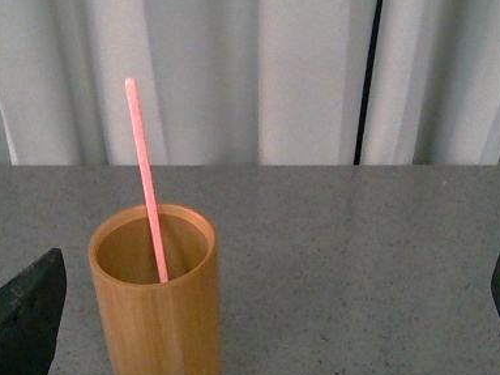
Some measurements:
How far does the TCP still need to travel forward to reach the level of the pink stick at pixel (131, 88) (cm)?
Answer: 24.7
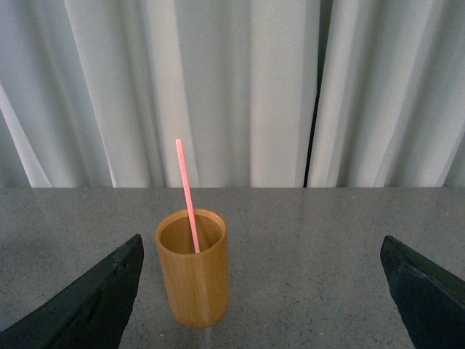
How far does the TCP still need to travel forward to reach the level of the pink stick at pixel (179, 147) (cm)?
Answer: 24.5
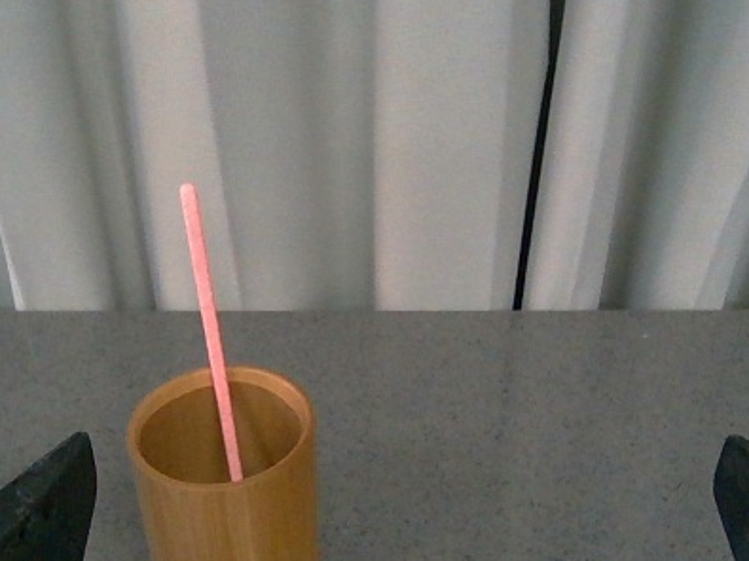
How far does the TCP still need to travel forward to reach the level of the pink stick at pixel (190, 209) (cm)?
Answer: 24.4
